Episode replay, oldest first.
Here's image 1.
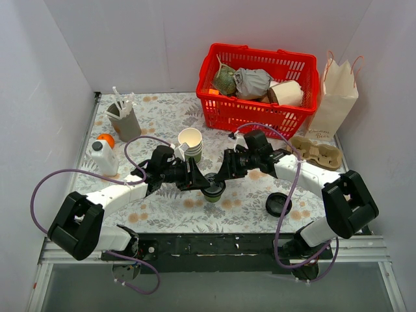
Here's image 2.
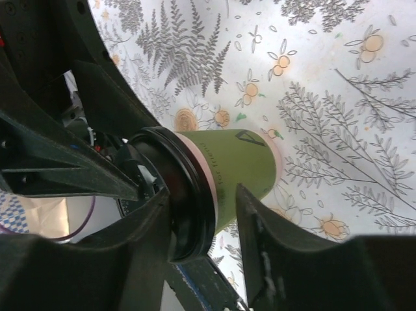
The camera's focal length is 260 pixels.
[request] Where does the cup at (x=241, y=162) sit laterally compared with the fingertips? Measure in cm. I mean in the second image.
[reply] Right 2.3 cm
